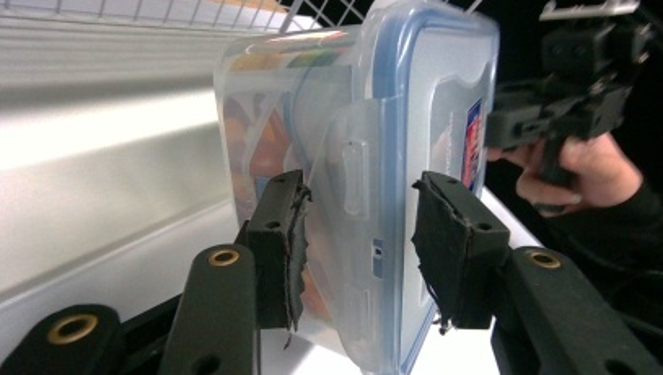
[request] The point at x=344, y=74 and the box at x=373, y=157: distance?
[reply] Close to 0.024 m.
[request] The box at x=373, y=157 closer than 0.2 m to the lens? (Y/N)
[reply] Y.
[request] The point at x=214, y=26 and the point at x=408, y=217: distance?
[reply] It's about 0.299 m.
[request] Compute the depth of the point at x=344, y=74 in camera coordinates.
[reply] 0.096 m, roughly.
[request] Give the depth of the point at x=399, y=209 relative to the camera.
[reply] Looks like 0.098 m.
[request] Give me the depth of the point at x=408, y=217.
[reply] Roughly 0.108 m.
